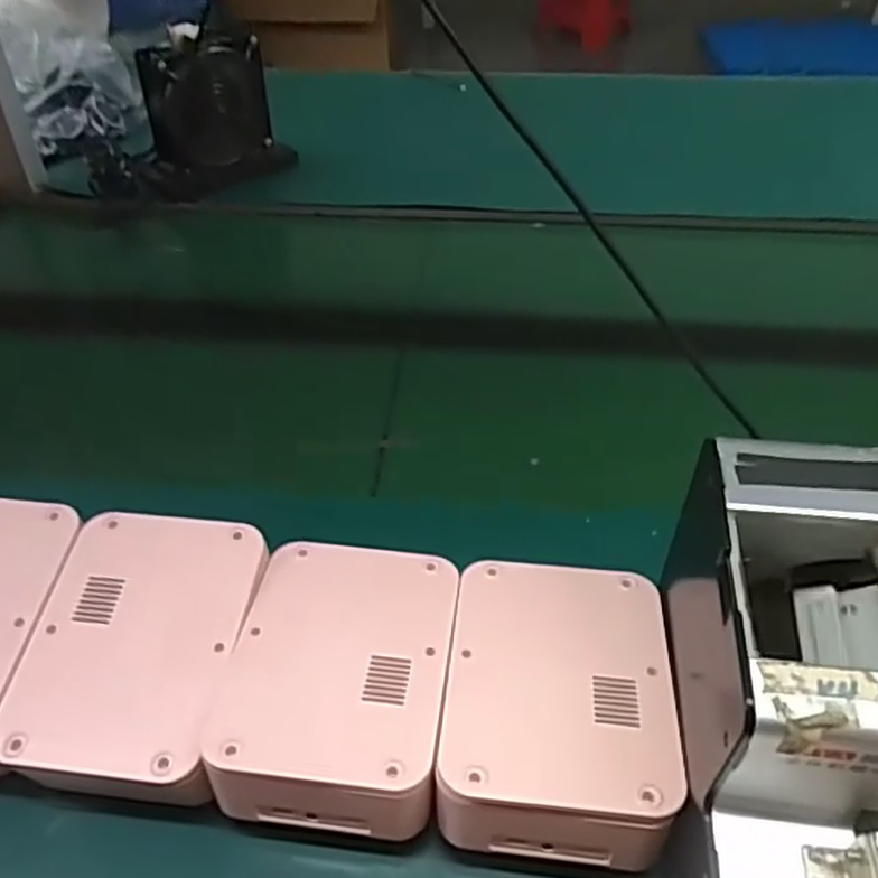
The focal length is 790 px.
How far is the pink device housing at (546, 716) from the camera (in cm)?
36.8
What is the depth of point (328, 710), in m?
0.35
